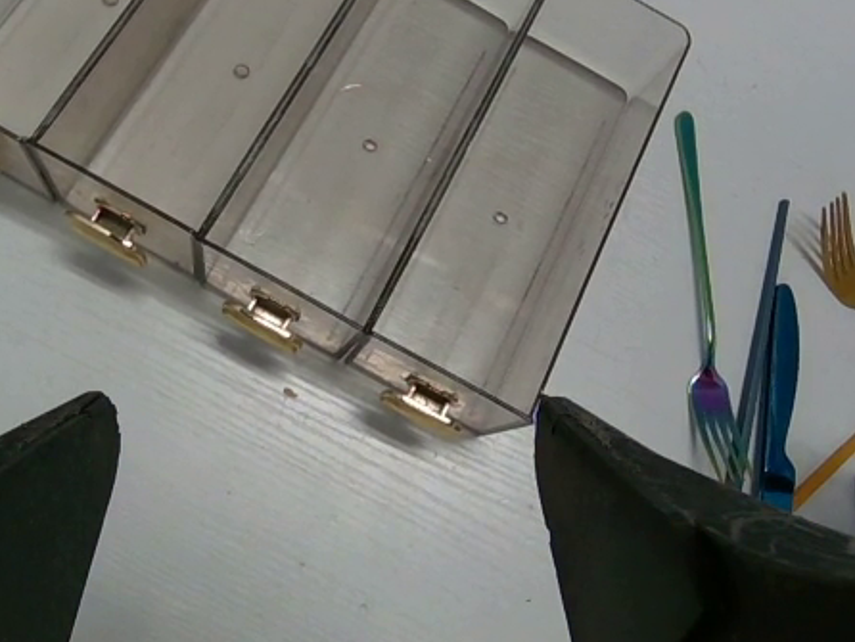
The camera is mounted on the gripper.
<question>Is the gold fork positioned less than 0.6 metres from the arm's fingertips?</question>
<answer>Yes</answer>
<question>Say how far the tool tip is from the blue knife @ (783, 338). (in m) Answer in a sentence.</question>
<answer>Distance is 0.36 metres.</answer>
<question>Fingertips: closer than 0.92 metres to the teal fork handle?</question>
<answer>Yes</answer>
